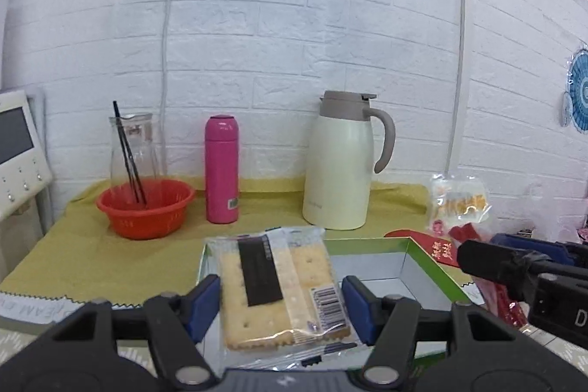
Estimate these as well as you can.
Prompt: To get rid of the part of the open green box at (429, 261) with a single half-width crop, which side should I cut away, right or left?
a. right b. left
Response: a. right

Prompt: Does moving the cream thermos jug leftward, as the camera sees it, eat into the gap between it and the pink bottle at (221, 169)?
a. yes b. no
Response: a. yes

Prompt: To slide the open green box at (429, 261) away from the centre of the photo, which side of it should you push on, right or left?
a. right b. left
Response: b. left

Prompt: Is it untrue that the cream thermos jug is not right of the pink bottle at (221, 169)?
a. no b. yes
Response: b. yes

